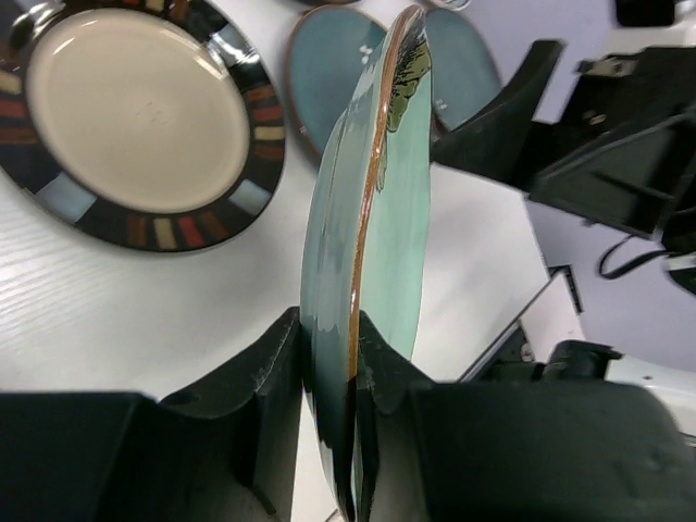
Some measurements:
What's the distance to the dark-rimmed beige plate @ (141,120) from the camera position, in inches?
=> 12.5in
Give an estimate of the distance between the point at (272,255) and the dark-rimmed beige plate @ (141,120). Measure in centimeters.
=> 14.9cm
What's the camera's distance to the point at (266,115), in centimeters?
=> 37.7cm
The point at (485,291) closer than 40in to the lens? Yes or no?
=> yes
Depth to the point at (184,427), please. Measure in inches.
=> 1.7in
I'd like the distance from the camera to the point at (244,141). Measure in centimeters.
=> 37.0cm
